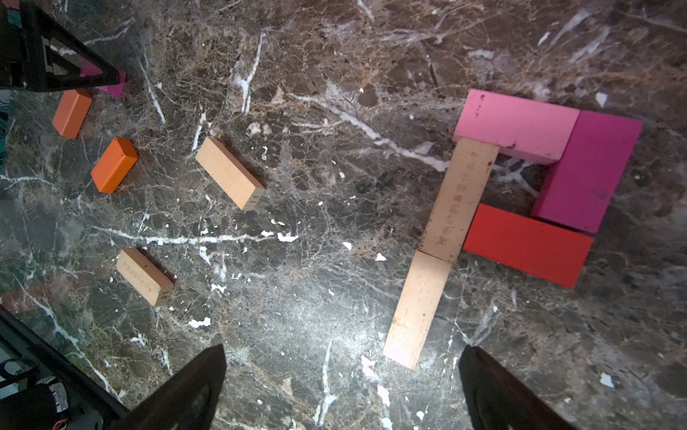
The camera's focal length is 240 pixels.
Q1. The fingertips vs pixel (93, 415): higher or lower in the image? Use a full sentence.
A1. The fingertips are higher in the image.

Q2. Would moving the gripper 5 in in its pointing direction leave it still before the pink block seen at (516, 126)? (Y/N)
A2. N

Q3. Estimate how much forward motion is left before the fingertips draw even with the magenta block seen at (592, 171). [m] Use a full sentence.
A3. Moving straight along its axis, the tool tip reaches the level of the magenta block seen at (592, 171) after 0.071 m.

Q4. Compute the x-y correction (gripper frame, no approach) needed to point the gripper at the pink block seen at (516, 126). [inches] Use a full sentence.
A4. The in-plane displacement from the gripper axis to the pink block seen at (516, 126) amounts to 4.2 in right and 2.8 in up.

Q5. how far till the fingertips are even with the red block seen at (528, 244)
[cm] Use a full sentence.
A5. To be level with the red block seen at (528, 244), the gripper must still advance 6.2 cm.

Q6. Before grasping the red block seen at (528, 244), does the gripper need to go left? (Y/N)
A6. N

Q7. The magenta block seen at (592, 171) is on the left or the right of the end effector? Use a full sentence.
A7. In this image, the magenta block seen at (592, 171) sits on the gripper's right.

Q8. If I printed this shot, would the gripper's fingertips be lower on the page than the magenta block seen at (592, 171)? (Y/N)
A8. Y.

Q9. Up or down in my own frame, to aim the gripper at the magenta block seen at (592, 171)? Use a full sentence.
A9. To aim directly at the magenta block seen at (592, 171), the end effector must shift, in its own frame, up.

